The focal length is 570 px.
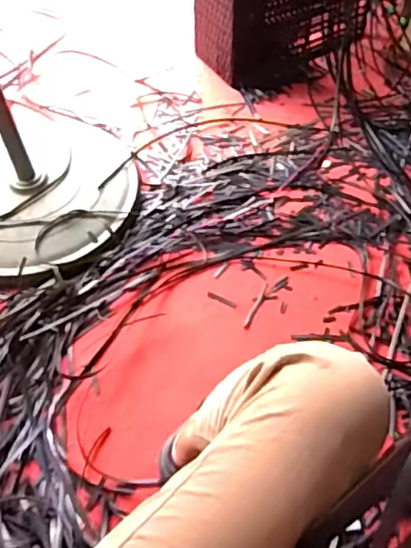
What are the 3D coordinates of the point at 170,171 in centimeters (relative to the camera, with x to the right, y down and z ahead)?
(-7.9, -24.2, 133.6)

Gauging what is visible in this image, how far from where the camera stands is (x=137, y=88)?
5.007 feet

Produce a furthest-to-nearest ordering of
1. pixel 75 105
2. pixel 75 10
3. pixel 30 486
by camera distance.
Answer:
pixel 75 10 → pixel 75 105 → pixel 30 486

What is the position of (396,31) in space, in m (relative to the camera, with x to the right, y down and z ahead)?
(0.570, -0.723, 1.594)

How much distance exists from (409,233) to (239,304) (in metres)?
0.41

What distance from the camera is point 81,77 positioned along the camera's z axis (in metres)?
1.56

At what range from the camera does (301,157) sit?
1.36 m

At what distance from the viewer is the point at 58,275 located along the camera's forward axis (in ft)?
3.75

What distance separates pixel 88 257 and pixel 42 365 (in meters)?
0.22

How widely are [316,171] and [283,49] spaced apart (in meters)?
0.43

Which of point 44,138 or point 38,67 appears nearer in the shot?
point 44,138

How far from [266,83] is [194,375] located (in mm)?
896

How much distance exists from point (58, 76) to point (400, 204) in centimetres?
97.2

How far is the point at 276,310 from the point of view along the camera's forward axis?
1.13 m

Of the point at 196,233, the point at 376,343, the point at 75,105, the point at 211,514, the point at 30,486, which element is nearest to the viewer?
the point at 211,514

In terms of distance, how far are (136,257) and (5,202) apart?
295 millimetres

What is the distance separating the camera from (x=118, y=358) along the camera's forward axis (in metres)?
1.08

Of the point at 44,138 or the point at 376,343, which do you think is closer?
the point at 376,343

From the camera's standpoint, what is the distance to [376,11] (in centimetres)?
154.7

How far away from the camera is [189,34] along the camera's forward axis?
1669 mm

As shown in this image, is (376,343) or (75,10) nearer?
(376,343)

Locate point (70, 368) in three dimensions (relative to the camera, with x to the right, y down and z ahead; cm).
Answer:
(-23.3, 15.9, 107.4)

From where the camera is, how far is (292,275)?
3.857 ft
